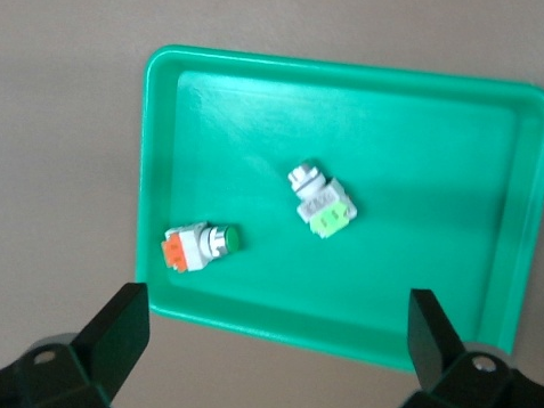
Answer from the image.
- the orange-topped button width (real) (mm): 39
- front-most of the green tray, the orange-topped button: green tray
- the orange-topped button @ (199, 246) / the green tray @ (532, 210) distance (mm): 278
